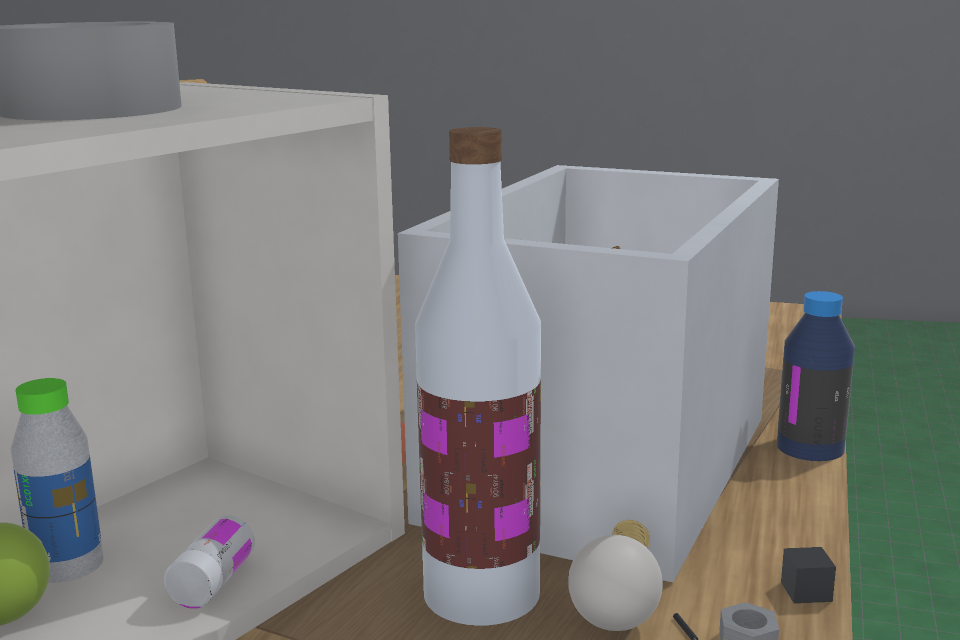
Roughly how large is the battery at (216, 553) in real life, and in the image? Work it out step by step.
Real size ≈ 6.7 cm
Opposite edges: (173, 599), (246, 524)
Size in the image = √((246 − 173)² + (599 − 524)²) = 105 px
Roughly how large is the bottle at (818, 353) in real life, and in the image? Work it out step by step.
Real size ≈ 14.2 cm
Opposite edges: (810, 460), (824, 291)
Size in the image = √((824 − 810)² + (460 − 291)²) = 170 px
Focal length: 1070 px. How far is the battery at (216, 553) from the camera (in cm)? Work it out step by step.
Distance = focal length × real size / size in the image = 1070 × 6.7 / 105 = 68.3 cm
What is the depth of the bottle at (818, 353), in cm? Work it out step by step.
Distance = focal length × real size / size in the image = 1070 × 14.2 / 170 = 89.4 cm
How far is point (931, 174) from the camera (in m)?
3.174
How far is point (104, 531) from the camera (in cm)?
75.5
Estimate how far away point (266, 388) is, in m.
0.805
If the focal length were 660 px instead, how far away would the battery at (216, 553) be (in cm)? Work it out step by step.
Distance = focal length × real size / size in the image = 660 × 6.7 / 105 = 42.1 cm
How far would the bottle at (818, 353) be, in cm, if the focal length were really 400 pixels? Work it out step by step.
Distance = focal length × real size / size in the image = 400 × 14.2 / 170 = 33.4 cm
